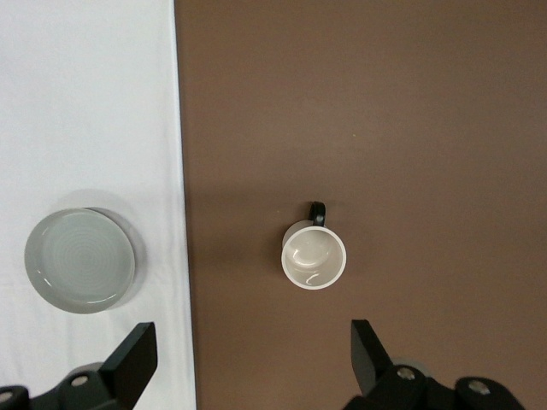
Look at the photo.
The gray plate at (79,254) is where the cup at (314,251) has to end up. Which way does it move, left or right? left
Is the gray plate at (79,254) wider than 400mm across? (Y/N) N.
